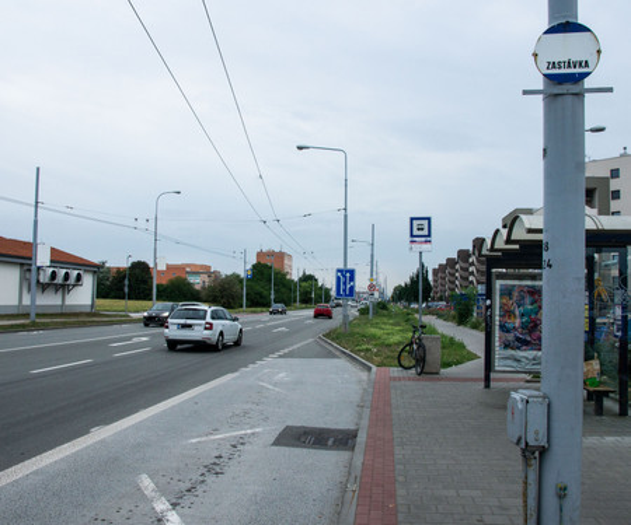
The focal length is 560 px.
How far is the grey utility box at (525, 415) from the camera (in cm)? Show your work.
Endpoints: (524, 389), (524, 448)
Actual size: about 33.6 cm
Size in the image = 448 - 389 = 59 px
Depth = focal length * actual size / size in the image = 560 * 33.6 / 59 = 318.9 cm
